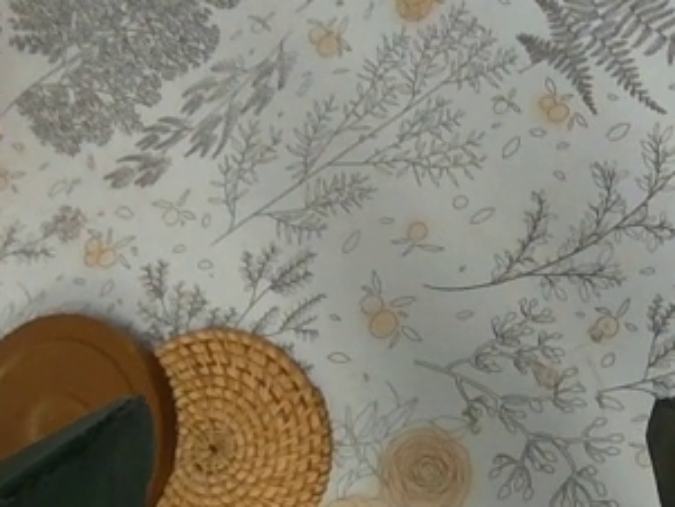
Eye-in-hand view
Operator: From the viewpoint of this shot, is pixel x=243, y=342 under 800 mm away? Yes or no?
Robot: Yes
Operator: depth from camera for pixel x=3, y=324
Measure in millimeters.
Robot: 430 mm
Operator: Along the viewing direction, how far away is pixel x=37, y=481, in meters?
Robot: 0.105 m
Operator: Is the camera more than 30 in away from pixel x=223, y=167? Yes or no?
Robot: No
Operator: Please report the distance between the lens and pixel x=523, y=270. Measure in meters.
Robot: 0.364 m
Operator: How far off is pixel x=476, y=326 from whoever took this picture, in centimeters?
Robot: 36.6 cm
